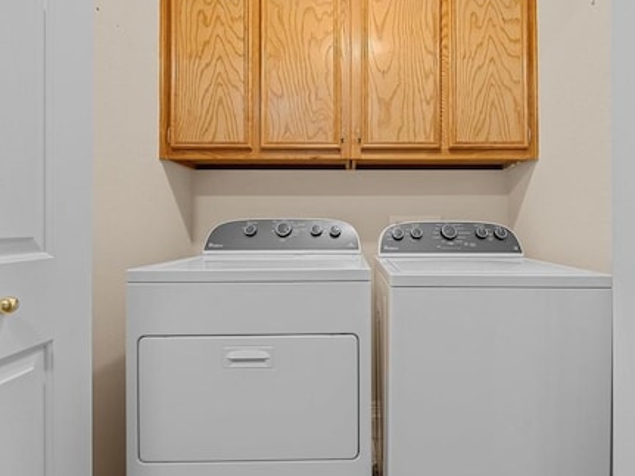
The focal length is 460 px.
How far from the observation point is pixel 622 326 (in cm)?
102

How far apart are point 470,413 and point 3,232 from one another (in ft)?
3.77

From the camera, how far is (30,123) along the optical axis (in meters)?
0.90

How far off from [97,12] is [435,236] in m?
1.50

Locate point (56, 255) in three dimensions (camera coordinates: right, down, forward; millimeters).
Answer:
(-523, 34, 984)

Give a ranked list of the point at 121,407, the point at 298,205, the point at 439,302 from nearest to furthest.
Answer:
the point at 439,302 < the point at 121,407 < the point at 298,205

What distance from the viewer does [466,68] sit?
191 cm

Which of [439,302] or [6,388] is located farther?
[439,302]

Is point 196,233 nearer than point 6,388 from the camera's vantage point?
No

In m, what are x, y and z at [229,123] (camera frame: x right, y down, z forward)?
(-0.37, -0.49, 1.99)

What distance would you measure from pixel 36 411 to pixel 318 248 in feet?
4.10

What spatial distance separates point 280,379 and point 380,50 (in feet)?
4.55

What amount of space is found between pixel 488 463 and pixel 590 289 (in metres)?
0.55

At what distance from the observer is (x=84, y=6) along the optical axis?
106 centimetres

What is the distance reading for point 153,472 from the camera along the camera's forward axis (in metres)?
1.36

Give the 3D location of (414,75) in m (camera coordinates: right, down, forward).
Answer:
(0.42, -0.69, 1.93)

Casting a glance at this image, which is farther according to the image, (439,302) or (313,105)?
(313,105)

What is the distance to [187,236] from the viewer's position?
7.50ft

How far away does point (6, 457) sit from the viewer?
34.3 inches

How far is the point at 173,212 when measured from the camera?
6.93 ft

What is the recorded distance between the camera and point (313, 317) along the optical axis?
52.5 inches

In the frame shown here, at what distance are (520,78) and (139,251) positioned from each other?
5.61 feet

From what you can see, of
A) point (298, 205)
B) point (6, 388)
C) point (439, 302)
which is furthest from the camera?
point (298, 205)
